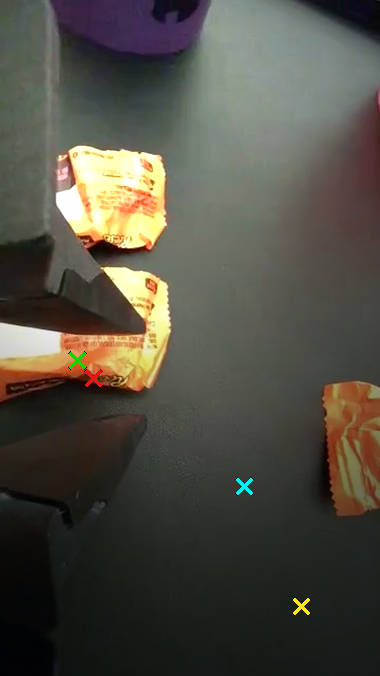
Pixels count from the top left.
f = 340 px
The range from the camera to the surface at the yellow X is 0.122 m.
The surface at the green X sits 0.117 m from the camera.
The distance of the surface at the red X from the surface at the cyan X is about 0.071 m.
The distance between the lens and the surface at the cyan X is 0.132 m.
